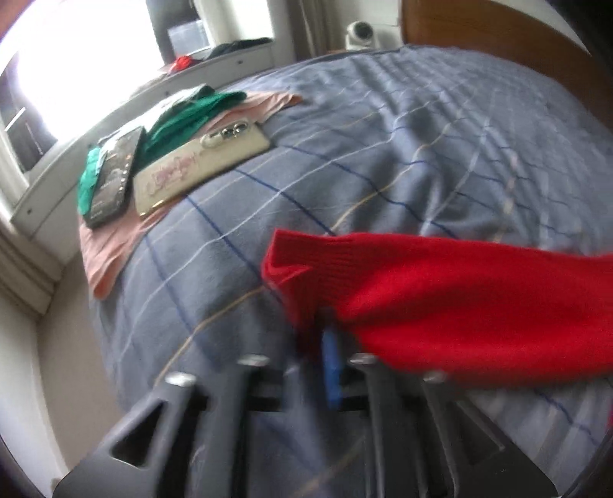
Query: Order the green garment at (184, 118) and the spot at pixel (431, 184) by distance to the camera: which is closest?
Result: The spot at pixel (431, 184), by the look of it.
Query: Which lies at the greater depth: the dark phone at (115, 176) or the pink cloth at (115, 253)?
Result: I think the dark phone.
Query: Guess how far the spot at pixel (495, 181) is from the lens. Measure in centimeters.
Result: Close to 14.6 centimeters.
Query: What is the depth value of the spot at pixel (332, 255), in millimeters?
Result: It's 118 millimeters away.
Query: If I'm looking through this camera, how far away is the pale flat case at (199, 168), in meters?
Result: Maybe 0.197 meters.
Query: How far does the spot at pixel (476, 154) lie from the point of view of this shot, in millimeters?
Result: Its depth is about 169 millimeters.
